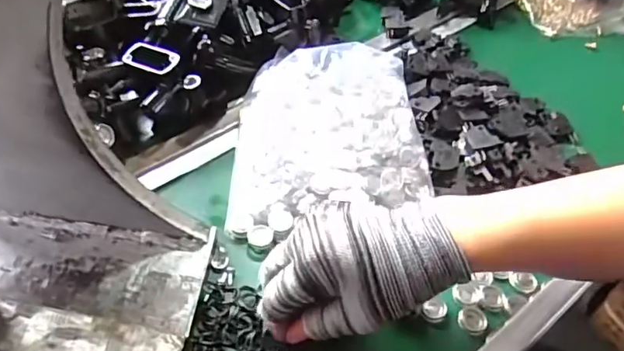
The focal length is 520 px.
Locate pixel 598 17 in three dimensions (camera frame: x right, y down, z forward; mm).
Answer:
(331, -183, 611)

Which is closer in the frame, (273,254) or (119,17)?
(273,254)

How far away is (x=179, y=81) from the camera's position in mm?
440

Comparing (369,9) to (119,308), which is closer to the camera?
(119,308)

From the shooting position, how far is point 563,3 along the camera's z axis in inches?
24.73

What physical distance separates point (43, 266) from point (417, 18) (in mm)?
445

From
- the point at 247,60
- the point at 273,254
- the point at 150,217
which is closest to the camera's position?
the point at 273,254

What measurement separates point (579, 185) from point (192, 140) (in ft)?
1.003

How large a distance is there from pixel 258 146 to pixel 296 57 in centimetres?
9.9

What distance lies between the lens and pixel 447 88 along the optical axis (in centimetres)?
49.8

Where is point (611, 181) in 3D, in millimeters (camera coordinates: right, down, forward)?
(192, 3, 342)

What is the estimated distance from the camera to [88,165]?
327 millimetres

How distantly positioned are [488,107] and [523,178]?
0.077 m

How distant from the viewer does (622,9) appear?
620 mm

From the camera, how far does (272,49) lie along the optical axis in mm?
497

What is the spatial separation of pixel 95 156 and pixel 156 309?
107 millimetres

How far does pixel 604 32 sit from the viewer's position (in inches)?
23.54

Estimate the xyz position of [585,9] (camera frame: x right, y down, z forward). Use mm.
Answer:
(321, -195, 619)

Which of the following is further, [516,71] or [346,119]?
[516,71]

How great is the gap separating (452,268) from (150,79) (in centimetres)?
28.4

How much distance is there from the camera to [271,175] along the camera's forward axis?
41.8 centimetres

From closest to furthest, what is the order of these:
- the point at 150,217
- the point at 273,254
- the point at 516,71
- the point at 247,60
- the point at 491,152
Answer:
1. the point at 273,254
2. the point at 150,217
3. the point at 491,152
4. the point at 247,60
5. the point at 516,71

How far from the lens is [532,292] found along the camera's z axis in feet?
1.255
